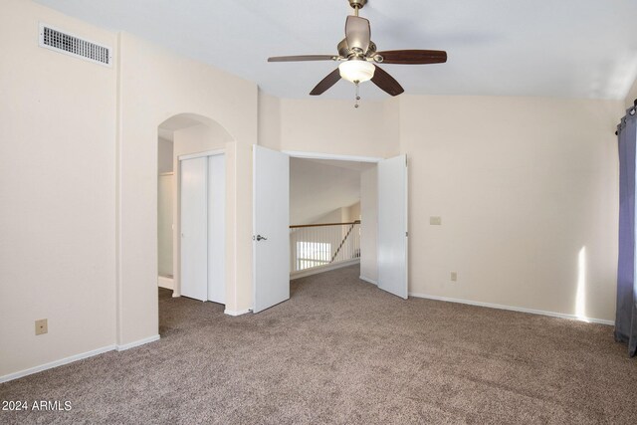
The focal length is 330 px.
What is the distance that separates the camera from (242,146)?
3.98m

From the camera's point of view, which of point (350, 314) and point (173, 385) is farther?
point (350, 314)

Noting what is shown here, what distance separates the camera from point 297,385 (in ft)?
7.66

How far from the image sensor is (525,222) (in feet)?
13.5

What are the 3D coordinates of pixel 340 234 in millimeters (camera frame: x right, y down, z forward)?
(509, 498, 7516)

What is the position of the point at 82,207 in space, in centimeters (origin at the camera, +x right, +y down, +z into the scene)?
(-198, -4, 278)

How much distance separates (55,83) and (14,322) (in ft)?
6.08

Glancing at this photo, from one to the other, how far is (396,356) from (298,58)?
8.24 feet

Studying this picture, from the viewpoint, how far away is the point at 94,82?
9.30ft

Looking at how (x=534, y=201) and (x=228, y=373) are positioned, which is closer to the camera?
(x=228, y=373)

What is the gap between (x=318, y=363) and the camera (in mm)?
2672

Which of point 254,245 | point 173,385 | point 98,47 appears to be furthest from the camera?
point 254,245

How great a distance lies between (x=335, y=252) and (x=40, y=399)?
573cm

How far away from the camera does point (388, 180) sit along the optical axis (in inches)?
195

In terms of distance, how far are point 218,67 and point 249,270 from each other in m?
2.37

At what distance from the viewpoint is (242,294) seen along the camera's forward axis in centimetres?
398

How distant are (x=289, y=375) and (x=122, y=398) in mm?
1111

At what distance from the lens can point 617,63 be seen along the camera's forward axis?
3.11m

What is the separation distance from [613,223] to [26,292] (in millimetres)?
5640

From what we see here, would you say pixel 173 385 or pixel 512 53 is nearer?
pixel 173 385

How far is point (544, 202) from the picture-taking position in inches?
158

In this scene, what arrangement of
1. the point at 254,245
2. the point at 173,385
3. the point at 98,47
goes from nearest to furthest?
the point at 173,385, the point at 98,47, the point at 254,245

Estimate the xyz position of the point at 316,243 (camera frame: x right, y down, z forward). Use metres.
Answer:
(-0.05, 0.66, 7.07)
